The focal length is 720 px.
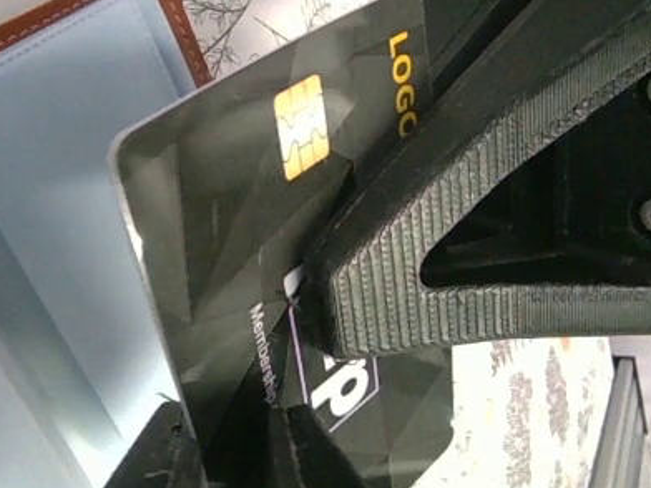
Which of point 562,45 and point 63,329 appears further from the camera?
point 63,329

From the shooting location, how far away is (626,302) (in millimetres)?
123

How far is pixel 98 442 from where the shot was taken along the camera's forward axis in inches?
5.32

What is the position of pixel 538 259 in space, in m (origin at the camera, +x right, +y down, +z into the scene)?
(0.035, 0.002, 0.126)

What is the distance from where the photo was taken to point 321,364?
0.331ft

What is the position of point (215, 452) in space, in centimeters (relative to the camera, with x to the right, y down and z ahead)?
(-1.4, 2.6, 9.0)

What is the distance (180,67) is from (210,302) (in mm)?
93

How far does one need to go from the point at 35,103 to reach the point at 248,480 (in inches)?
2.99

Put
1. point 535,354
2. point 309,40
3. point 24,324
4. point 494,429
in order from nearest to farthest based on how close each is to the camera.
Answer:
point 309,40
point 24,324
point 494,429
point 535,354

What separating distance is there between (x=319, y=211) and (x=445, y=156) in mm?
18

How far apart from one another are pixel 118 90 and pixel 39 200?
0.03 meters

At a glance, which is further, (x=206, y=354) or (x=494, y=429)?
(x=494, y=429)

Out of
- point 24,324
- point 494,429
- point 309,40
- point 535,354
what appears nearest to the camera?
point 309,40

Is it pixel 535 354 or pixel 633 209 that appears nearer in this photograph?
pixel 633 209

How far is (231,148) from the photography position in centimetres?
7.9

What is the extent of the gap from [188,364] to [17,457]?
53 mm

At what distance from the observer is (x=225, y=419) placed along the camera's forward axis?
3.54 inches

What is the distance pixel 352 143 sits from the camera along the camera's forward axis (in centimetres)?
9.4

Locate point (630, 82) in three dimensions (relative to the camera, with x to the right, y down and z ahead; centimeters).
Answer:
(4.2, -2.3, 10.5)

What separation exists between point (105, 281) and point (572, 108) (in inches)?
3.52

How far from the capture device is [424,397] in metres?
0.12

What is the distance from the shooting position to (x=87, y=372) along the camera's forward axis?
0.13 meters

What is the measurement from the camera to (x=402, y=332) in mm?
99
